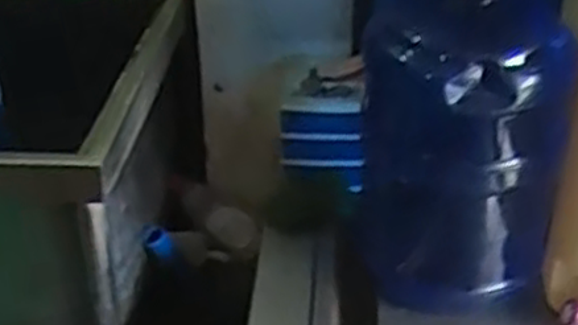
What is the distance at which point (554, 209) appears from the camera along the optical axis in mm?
1146

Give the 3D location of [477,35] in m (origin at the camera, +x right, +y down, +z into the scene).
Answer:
(0.231, -0.157, 1.113)

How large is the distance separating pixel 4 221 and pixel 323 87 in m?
0.551

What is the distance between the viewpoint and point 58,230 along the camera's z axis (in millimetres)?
1121

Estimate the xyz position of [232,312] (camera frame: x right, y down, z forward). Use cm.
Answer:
(-9.8, 26.4, 164.4)

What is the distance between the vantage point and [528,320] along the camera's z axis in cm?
116.7

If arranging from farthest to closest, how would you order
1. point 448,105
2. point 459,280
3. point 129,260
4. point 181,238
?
point 181,238
point 129,260
point 459,280
point 448,105

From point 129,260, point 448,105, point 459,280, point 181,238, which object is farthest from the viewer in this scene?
point 181,238

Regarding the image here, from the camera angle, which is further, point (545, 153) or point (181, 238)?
point (181, 238)

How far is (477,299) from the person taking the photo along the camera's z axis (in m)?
1.166

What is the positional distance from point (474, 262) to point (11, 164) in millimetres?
559

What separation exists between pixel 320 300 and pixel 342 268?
0.065 meters

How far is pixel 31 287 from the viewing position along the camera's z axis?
3.952 feet

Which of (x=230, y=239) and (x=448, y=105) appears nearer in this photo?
(x=448, y=105)

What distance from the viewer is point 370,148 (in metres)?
1.310

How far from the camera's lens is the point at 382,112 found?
4.055 feet

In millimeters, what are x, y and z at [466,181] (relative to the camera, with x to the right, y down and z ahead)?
(213, 23, 1090)

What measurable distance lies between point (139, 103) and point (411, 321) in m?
0.459

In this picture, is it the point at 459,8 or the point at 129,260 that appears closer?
the point at 459,8

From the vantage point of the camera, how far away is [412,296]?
3.959 ft

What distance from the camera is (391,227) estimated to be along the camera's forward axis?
124.8 centimetres

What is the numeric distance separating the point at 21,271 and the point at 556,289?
26.50 inches

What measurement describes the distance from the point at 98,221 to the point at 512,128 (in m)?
0.501
